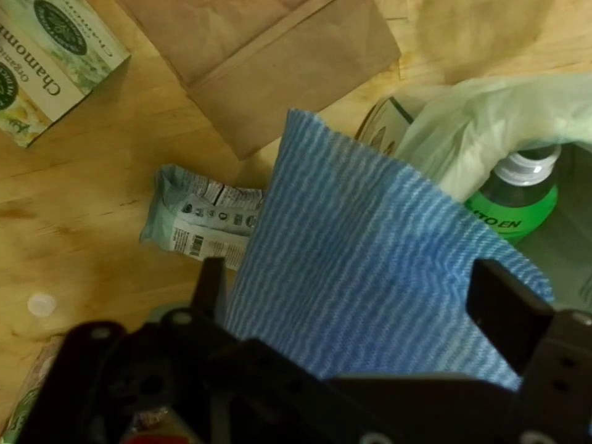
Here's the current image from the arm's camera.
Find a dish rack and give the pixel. No dish rack in view
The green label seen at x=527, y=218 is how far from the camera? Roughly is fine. 28 centimeters
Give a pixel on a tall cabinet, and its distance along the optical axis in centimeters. Not in view
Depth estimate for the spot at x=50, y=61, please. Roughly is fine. 27 centimeters
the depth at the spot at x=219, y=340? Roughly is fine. 10 centimeters
